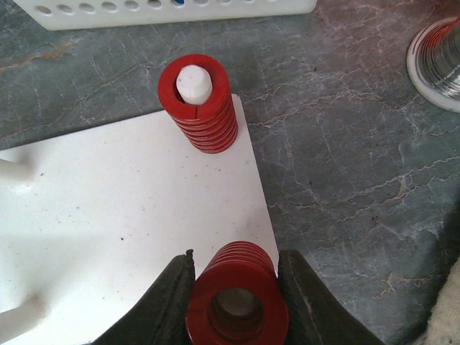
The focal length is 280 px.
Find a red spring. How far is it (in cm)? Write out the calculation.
Pixel: (237, 307)
Opposite edges: (191, 293), (281, 293)
Apparent size = 281 - 191 = 90 px
Physical size ≈ 2.6 cm
Depth = focal length * physical size / apparent size = 280 * 2.6 / 90 = 8.1 cm
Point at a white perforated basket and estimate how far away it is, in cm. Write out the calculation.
Pixel: (58, 14)
Opposite edges: (29, 15), (284, 15)
Apparent size = 284 - 29 = 255 px
Physical size ≈ 16.7 cm
Depth = focal length * physical size / apparent size = 280 * 16.7 / 255 = 18.3 cm
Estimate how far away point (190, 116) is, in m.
0.11
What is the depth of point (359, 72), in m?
0.18
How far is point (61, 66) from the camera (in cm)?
19.4
